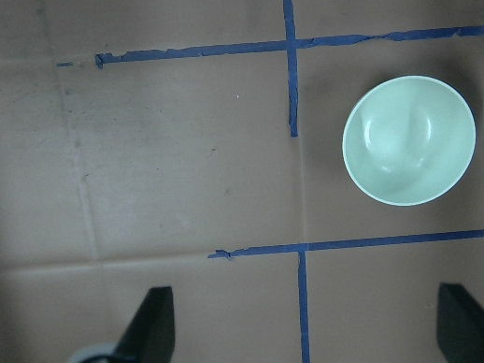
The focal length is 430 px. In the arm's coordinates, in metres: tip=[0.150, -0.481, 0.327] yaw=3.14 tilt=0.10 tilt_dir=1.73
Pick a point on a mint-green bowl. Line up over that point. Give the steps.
Mint-green bowl: at (409, 131)
Where the gripper would land: (277, 134)
Offset right in the picture: about 0.149 m
Offset up in the picture: about 0.000 m
Picture right, in the arm's axes = (cos(yaw), sin(yaw)) = (cos(3.14), sin(3.14)) = (-1.000, 0.002)
Picture up, in the arm's axes = (-sin(yaw), cos(yaw)) = (-0.002, -1.000)
Move = offset right * picture right + offset up * picture up = 0.149 * (-1.000, 0.002) + 0.000 * (-0.002, -1.000) = (-0.149, 0.000) m
Target = tip + move = (0.150, -0.481) + (-0.149, 0.000) = (0.001, -0.481) m
Distance to move = sqrt((-0.149)^2 + 0.000^2) = 0.149 m
Lined up to begin with (within 0.02 m)? 0.149 >= 0.02, so no
